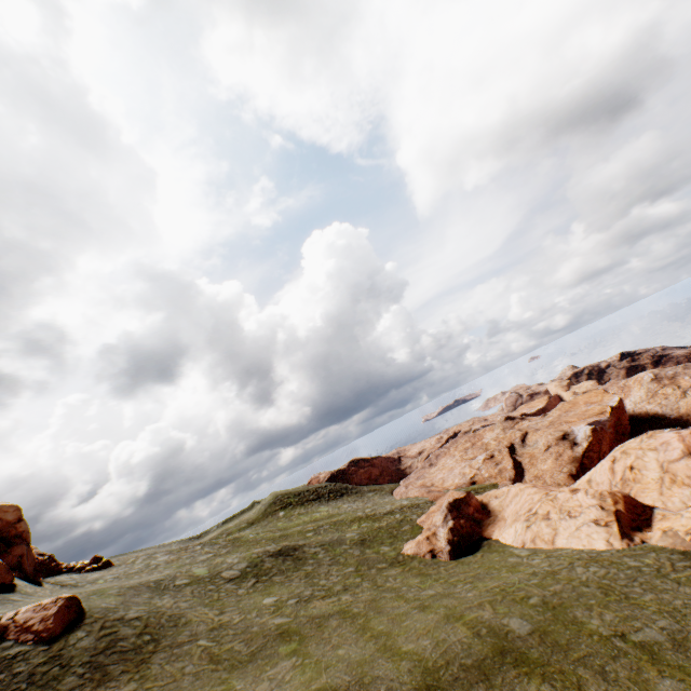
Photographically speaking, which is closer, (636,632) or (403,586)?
(636,632)

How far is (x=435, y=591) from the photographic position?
19172mm

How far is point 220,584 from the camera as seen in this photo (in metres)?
24.1

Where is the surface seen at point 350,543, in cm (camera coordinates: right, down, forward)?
(44, 1813, 3162)

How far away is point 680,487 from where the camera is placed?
2392cm

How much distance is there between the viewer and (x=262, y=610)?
19.8m

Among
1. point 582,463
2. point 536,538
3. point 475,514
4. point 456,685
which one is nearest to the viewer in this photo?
point 456,685

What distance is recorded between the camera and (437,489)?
50.8 meters

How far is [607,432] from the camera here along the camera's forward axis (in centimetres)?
4362

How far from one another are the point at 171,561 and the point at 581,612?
3624 centimetres

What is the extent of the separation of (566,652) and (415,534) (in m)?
22.0

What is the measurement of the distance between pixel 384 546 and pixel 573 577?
1662 cm

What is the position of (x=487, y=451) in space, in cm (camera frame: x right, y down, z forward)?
(2190, 1640, 5328)

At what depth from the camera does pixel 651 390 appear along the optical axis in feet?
209

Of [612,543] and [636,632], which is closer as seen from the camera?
[636,632]

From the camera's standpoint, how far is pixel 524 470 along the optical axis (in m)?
46.3

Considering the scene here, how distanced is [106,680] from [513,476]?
43914 mm

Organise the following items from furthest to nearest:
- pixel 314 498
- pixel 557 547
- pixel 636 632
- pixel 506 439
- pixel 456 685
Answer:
pixel 314 498
pixel 506 439
pixel 557 547
pixel 636 632
pixel 456 685

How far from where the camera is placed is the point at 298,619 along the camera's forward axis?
18266 millimetres

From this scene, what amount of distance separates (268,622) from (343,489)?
4661 centimetres

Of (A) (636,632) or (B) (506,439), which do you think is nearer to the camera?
(A) (636,632)

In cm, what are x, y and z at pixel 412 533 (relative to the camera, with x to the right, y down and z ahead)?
(638, 1782, 3269)

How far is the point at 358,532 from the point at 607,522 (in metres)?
21.7
